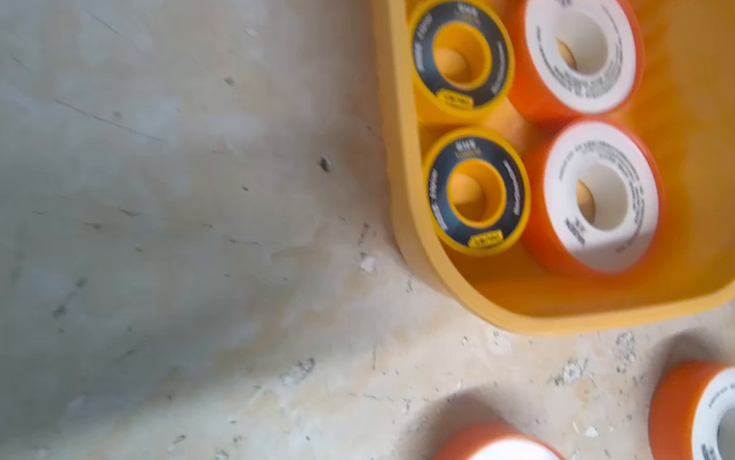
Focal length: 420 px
Prompt: Kindly provide the distance between the spot at (180, 313) and the box at pixel (695, 163). (Unit: mm)
Response: 237 millimeters.

Prompt: what is distance of the box at pixel (695, 163) to the camera
(Unit: mm)
Response: 184 millimeters.

Prompt: please estimate depth for the spot at (180, 313)
(Unit: mm)
Response: 176 millimeters.

